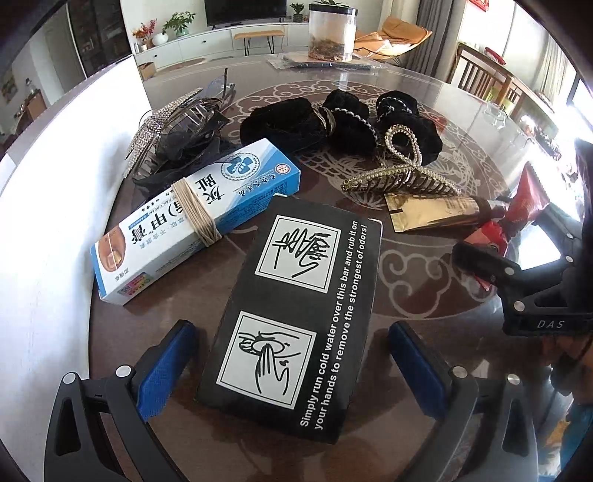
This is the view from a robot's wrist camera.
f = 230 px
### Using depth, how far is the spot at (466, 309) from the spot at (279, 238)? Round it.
about 0.13 metres

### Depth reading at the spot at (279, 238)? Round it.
about 0.10 metres

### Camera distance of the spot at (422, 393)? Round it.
about 0.06 metres

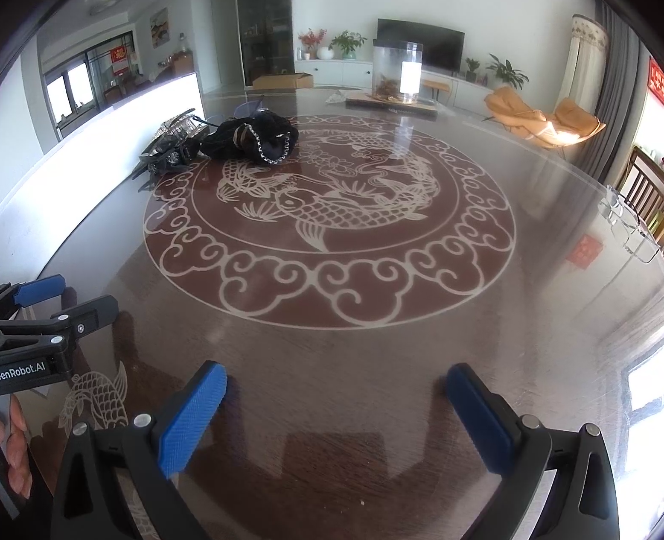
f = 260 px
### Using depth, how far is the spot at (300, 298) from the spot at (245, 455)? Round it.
about 0.08 metres

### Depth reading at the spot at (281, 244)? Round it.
about 0.16 metres

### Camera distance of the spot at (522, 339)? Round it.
about 0.12 metres

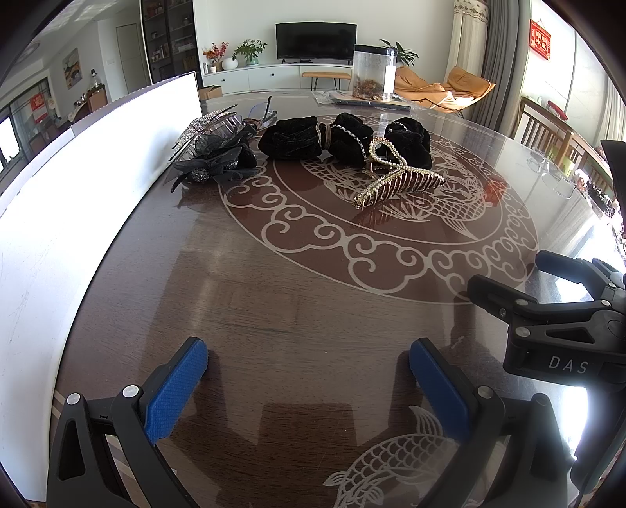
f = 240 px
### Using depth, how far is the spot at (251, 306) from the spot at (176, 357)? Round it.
about 0.05 metres

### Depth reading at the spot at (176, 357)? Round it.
about 0.08 metres

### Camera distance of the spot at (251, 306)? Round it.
about 0.13 metres

